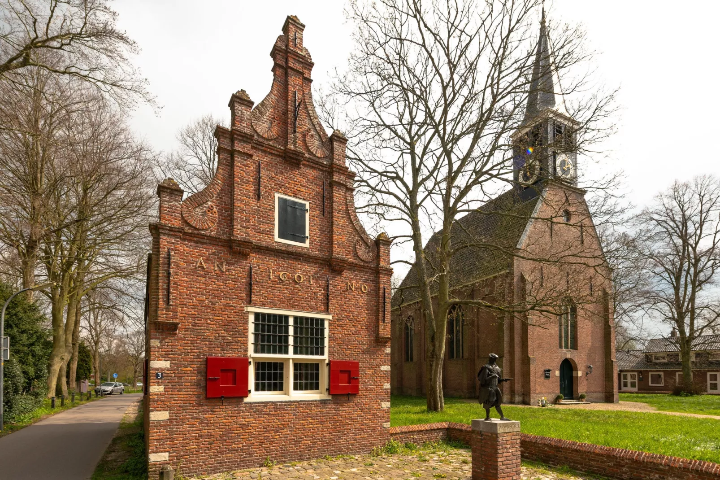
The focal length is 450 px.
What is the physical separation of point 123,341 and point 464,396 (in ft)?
162

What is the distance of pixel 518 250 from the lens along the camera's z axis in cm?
1867

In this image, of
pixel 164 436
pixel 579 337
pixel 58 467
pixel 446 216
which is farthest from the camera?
pixel 579 337

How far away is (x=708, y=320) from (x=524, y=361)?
1742 centimetres

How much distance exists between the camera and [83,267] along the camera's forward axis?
23.0m

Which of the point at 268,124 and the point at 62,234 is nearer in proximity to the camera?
the point at 268,124

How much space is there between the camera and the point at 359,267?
12.2 meters

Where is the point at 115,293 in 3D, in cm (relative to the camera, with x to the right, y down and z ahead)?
(-1419, 309, 2609)

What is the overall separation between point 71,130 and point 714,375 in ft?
164

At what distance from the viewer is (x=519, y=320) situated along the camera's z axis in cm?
2491

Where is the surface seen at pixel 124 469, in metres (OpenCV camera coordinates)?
(-5.17, 5.02, 9.85)

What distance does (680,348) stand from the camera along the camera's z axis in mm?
33688

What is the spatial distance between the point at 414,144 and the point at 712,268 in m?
26.6

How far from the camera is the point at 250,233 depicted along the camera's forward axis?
10.4 meters

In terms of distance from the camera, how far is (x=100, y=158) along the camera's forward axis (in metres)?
19.9

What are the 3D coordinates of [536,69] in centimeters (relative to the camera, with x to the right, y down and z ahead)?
(712, -687, 1812)

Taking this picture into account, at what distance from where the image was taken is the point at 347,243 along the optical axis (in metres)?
12.1

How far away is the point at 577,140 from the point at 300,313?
11601mm

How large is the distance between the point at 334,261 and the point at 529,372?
17.2m

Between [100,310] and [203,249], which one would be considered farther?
[100,310]

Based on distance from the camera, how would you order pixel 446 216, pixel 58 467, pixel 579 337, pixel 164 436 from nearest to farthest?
1. pixel 164 436
2. pixel 58 467
3. pixel 446 216
4. pixel 579 337

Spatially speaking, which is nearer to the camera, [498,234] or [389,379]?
[389,379]

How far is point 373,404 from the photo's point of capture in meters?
11.9
